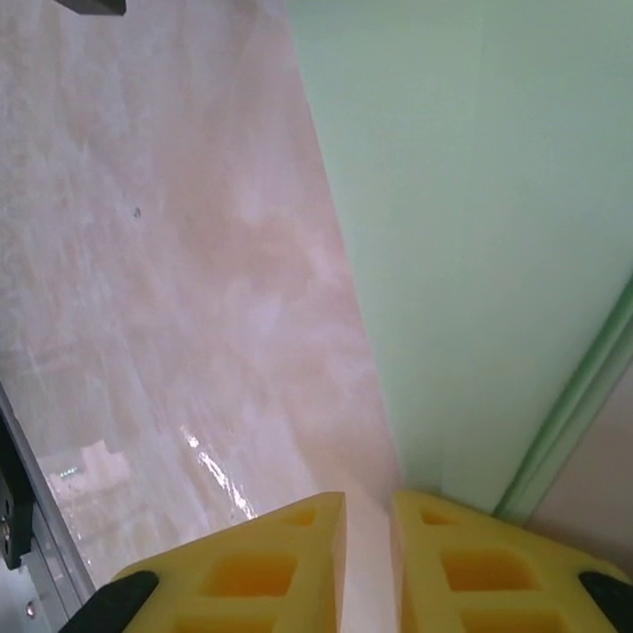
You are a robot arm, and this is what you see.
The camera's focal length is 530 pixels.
In camera terms, does the TCP go up or down to point at the sheet at (514, 192)?
up
How far to the left or right of where the gripper is pointing is the sheet at (514, 192) in cm?
right: 2.0
tcp to the sheet at (514, 192) along the approach axis, how far
(in cm) Just the number.
0.7
